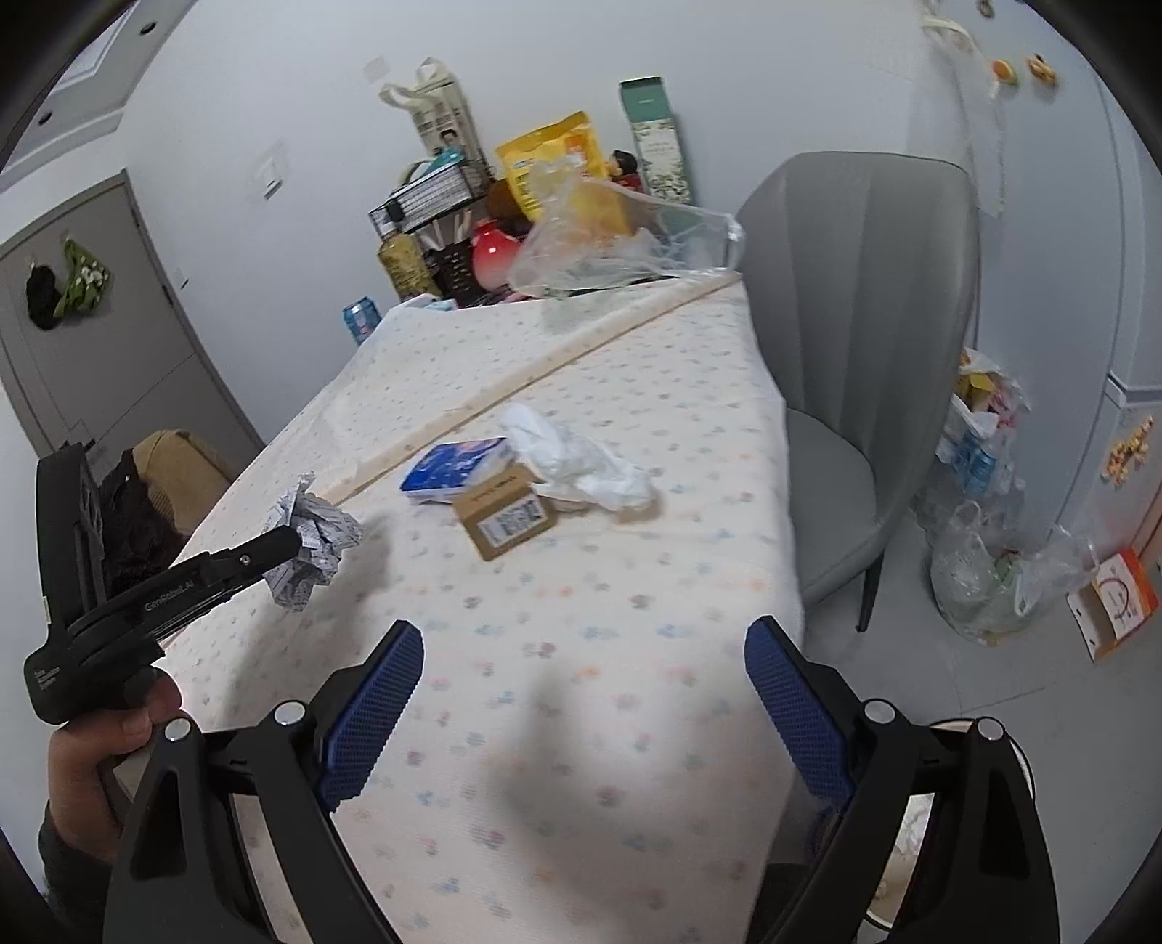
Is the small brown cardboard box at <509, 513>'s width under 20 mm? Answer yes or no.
no
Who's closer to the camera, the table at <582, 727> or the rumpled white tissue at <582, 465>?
the table
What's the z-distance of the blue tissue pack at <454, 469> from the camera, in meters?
approximately 0.279 m
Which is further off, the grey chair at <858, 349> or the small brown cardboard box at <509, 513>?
the grey chair
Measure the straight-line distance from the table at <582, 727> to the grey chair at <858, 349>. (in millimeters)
approximately 645 mm
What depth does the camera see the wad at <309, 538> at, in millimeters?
approximately 214 mm
